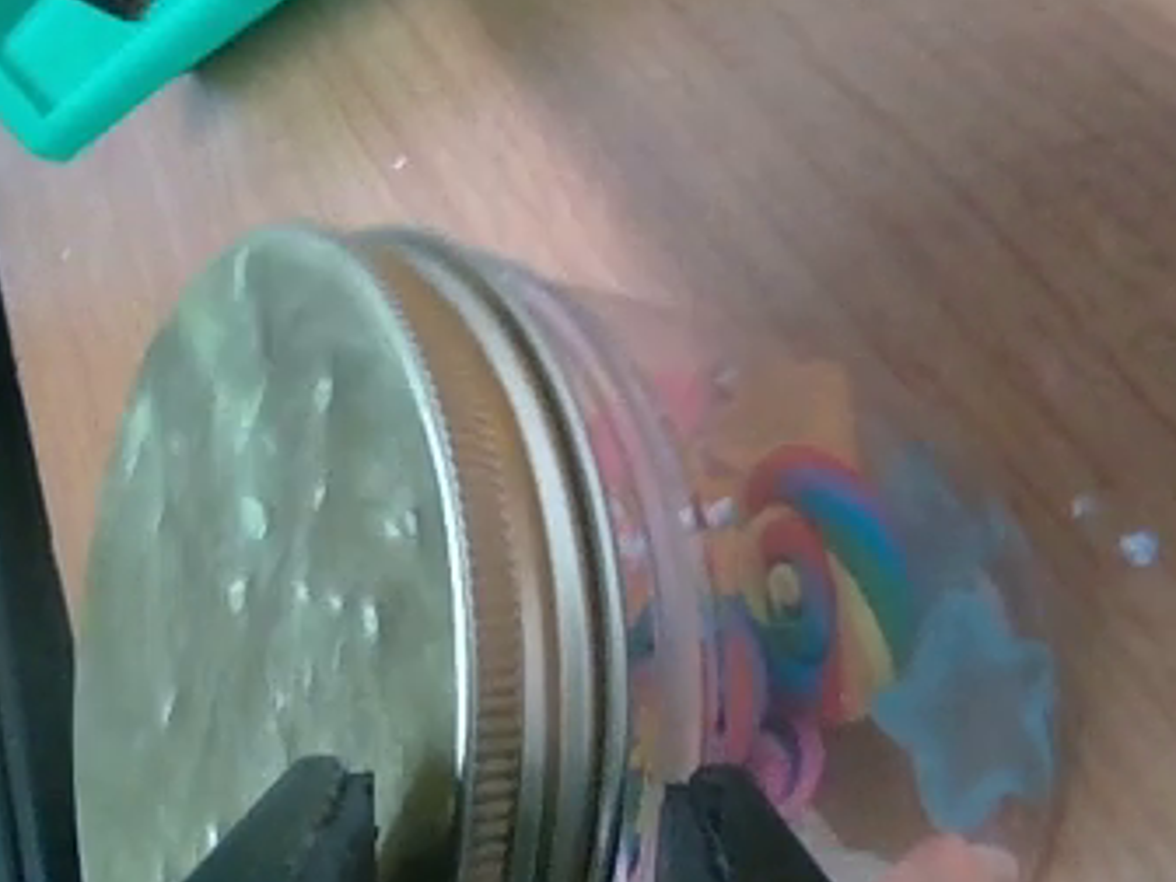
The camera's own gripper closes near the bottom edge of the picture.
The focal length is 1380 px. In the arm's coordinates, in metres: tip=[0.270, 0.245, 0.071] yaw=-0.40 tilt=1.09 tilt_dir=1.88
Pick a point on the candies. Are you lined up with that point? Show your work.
Candies: pixel (810, 586)
Going straight down, the gripper lands at: (531, 840)
Error right in the picture ~ 0.004 m
Error up in the picture ~ 0.020 m
Picture right, in the arm's axes = (cos(yaw), sin(yaw)) = (cos(-0.40), sin(-0.40)) = (0.921, -0.389)
Picture up, in the arm's axes = (-sin(yaw), cos(yaw)) = (0.389, 0.921)
Move = error right * picture right + error up * picture up = 0.004 * (0.921, -0.389) + 0.020 * (0.389, 0.921) = (0.011, 0.017) m
Goal = tip + move = (0.270, 0.245) + (0.011, 0.017) = (0.281, 0.262) m
Distance to move = sqrt(0.011**2 + 0.017**2) = 0.02025 m
Lined up (within 0.02 m)? 0.02025 >= 0.02, so no
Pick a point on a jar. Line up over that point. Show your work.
Jar: pixel (901, 677)
Going straight down, the gripper lands at: (531, 840)
Error right in the picture ~ 0.003 m
Error up in the picture ~ 0.013 m
Picture right, in the arm's axes = (cos(yaw), sin(yaw)) = (cos(-0.40), sin(-0.40)) = (0.921, -0.389)
Picture up, in the arm's axes = (-sin(yaw), cos(yaw)) = (0.389, 0.921)
Move = error right * picture right + error up * picture up = 0.003 * (0.921, -0.389) + 0.013 * (0.389, 0.921) = (0.008, 0.011) m
Goal = tip + move = (0.270, 0.245) + (0.008, 0.011) = (0.278, 0.256) m
Distance to move = sqrt(0.008**2 + 0.011**2) = 0.014 m
Lined up before moving (within 0.02 m)? 0.014 < 0.02, so yes
